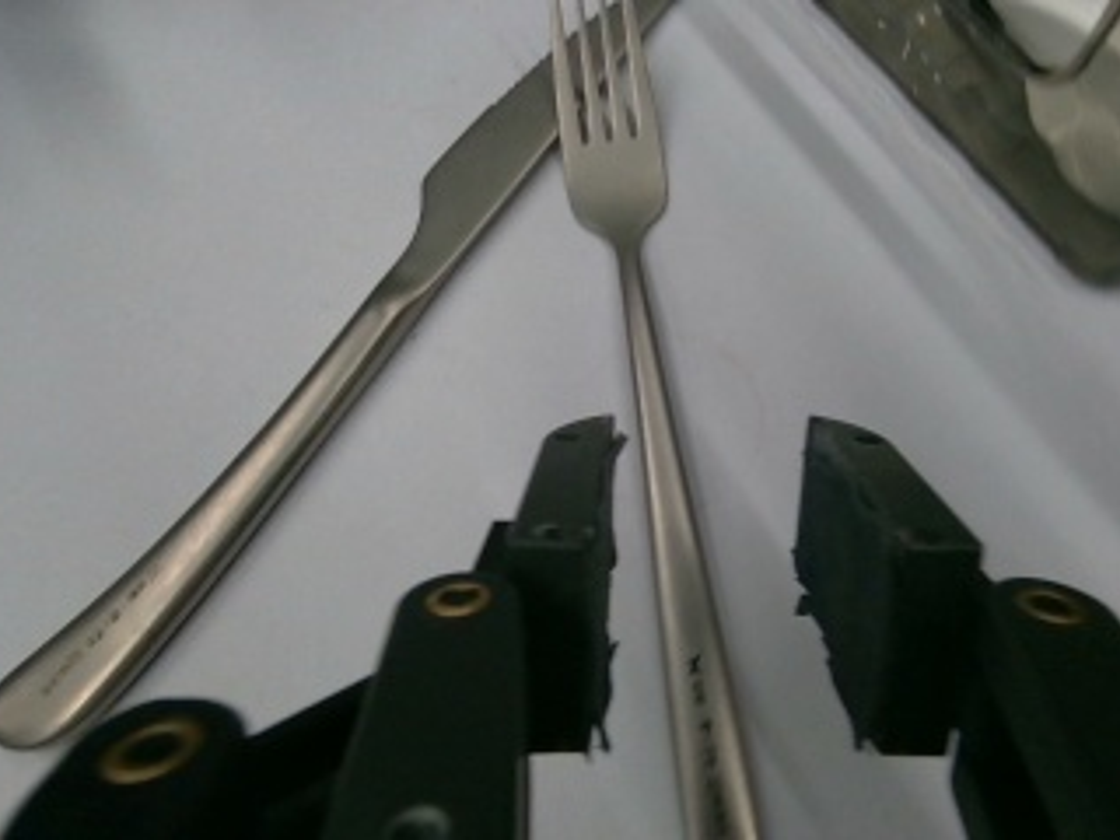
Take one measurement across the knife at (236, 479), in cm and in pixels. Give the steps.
Actual size ≈ 17.4 cm
Edge pixels: (13, 746), (550, 105)
Size in pixels = √((550 − 13)² + (746 − 105)²) = 836 px
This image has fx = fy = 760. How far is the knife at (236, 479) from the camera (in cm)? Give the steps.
Depth = focal length × actual size ÷ size in pixels = 760 × 17.4 ÷ 836 = 15.8 cm
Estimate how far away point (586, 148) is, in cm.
18.0
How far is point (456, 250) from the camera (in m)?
0.17
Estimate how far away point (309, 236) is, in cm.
17.7
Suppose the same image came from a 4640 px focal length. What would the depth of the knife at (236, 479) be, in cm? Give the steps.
Depth = focal length × actual size ÷ size in pixels = 4640 × 17.4 ÷ 836 = 96.6 cm
